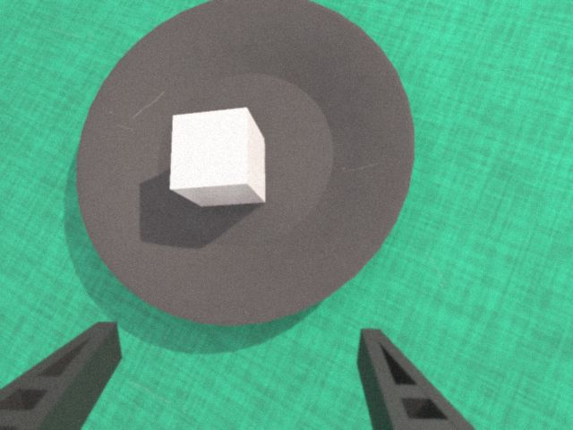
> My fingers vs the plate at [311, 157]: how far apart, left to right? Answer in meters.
For the plate at [311, 157]: 0.026 m to the right.
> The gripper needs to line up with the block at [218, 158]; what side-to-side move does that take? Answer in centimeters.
For the block at [218, 158]: 1.9 cm to the left.
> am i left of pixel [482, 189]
Yes
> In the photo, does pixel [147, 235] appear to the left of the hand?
Yes
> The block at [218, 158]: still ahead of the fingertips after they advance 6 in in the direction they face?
No
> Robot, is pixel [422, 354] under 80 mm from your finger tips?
No
